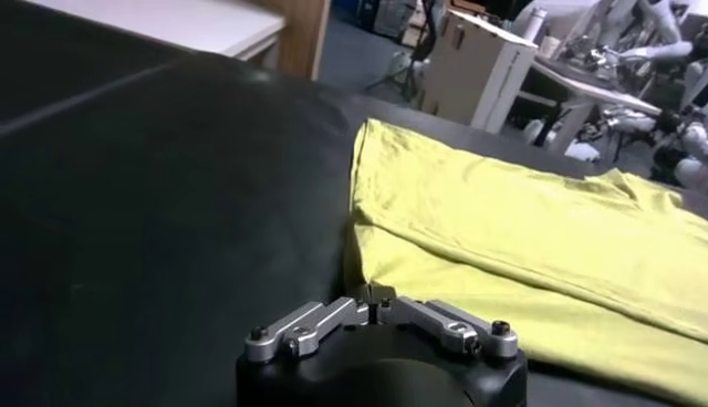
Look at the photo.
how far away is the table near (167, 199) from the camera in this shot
27.2 cm.

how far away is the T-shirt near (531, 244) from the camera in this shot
33.7 cm.

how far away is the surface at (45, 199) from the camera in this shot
24.1 cm.

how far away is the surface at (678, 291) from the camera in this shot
33.5 cm.

